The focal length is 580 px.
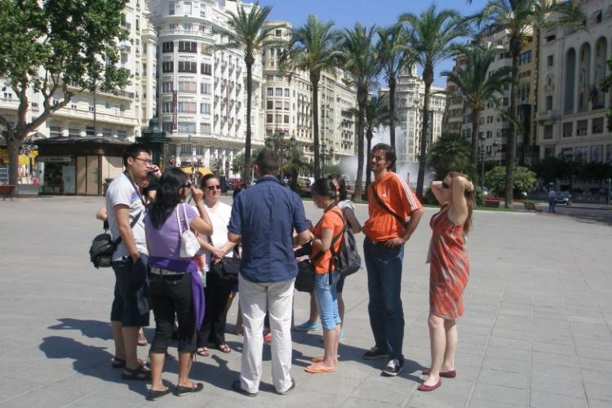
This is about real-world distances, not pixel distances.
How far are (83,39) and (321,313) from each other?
29.0m

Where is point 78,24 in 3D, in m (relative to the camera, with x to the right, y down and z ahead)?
(-11.62, -9.20, 29.59)

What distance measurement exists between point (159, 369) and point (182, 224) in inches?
42.1

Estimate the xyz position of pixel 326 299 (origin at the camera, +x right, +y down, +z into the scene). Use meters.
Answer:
(0.17, 0.81, 4.86)

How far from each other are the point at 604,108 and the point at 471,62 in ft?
132

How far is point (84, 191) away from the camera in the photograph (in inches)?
1415

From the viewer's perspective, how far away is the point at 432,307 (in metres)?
4.63

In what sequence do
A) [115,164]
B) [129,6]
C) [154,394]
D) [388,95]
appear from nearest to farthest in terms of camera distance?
[154,394], [115,164], [388,95], [129,6]

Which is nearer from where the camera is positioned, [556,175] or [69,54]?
[69,54]

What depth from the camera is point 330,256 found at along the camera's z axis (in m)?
4.88

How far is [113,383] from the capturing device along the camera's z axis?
4.54 meters

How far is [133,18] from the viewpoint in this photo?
67.9m

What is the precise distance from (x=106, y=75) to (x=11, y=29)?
17.2 feet

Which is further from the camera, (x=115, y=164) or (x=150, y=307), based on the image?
(x=115, y=164)

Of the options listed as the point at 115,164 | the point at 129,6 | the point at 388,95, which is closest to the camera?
the point at 115,164

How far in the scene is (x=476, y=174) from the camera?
111ft

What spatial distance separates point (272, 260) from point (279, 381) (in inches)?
36.9

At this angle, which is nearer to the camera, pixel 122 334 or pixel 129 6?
pixel 122 334

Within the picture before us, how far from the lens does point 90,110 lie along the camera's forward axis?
62.8 meters

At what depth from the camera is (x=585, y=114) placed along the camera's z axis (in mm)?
70375

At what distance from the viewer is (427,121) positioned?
111ft

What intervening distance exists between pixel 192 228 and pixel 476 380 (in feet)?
8.71

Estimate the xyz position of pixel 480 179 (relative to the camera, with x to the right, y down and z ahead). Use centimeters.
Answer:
(1617, -231, 5369)
